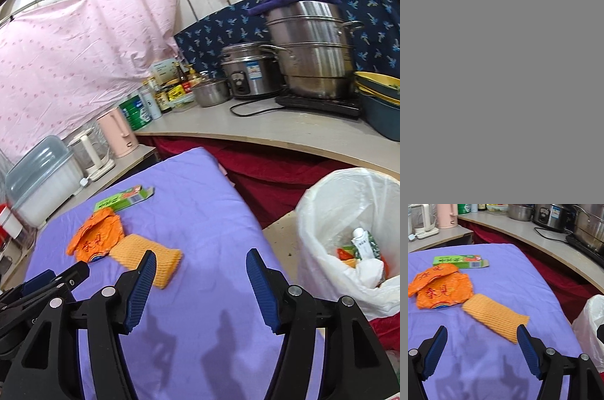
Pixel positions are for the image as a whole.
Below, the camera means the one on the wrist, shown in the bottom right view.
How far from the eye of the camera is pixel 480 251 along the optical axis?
1.436 feet

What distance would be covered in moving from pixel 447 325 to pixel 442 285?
99 millimetres

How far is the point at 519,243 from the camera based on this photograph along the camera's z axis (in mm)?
620

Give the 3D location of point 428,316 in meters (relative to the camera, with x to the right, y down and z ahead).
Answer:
(-0.166, 0.035, 0.235)

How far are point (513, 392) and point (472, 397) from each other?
0.070 m

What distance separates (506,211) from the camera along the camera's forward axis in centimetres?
76.5

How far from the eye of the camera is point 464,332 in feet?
0.770

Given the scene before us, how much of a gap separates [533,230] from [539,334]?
588mm

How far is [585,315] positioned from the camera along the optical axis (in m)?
0.306

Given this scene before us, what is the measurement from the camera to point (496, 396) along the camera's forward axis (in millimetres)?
171

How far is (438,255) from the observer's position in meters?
0.384

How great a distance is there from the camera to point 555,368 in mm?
65

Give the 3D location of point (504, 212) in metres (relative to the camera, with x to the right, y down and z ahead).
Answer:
(0.018, -0.654, 0.775)

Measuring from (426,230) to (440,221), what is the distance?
14.1 cm

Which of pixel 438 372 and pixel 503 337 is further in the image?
pixel 503 337

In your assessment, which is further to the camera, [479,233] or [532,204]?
[532,204]

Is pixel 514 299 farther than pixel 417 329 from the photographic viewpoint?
Yes
